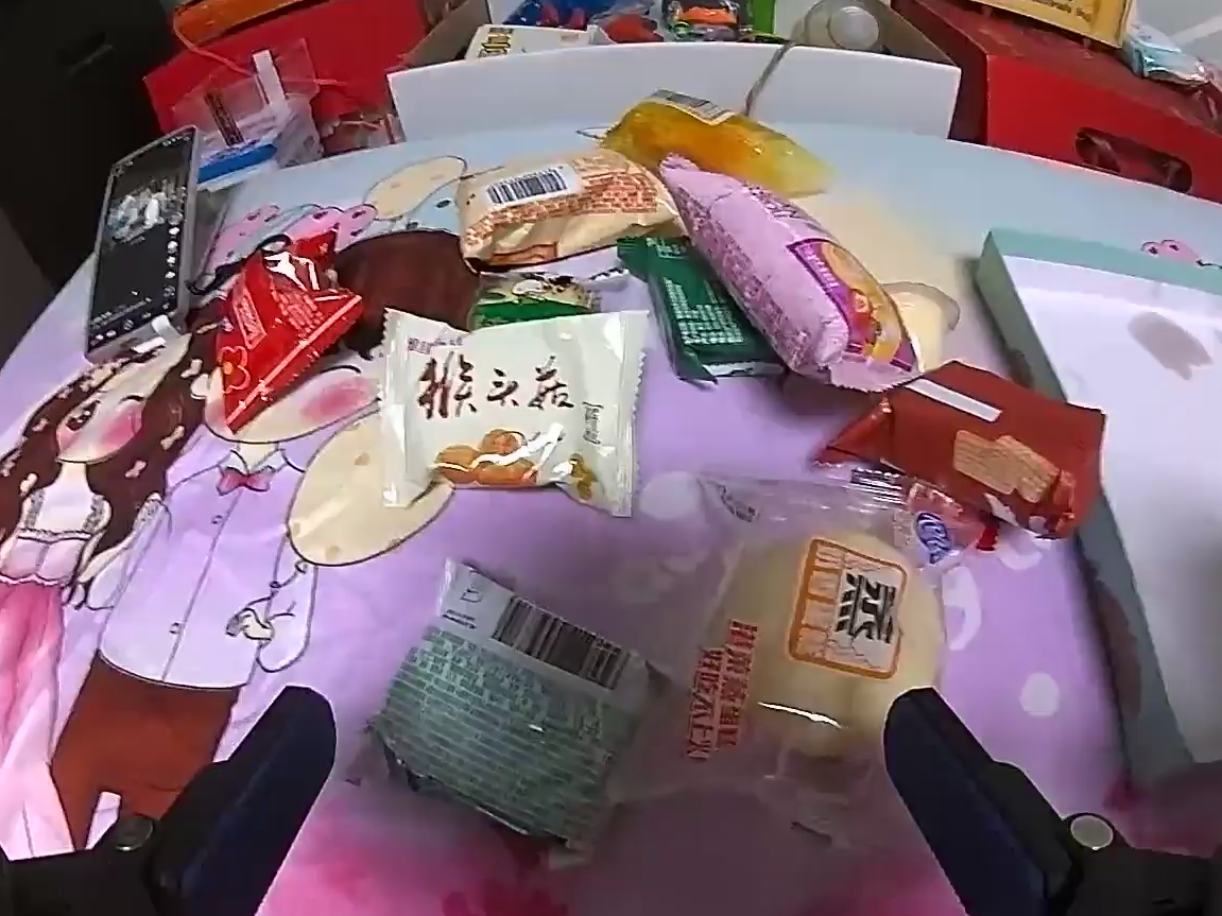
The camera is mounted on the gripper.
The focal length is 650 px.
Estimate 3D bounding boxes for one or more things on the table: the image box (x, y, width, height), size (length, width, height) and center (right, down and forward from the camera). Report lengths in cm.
clear packaged bread bun: [614, 483, 331, 357], [10.1, 6.5, 4.2], [4.9, 4.1, 15.3] cm
red snack packet: [821, 362, 283, 176], [7.4, 4.5, 5.0], [10.6, -0.3, 17.5] cm
white cookie packet: [379, 310, 270, 206], [8.5, 5.5, 3.4], [-3.3, -1.5, 20.8] cm

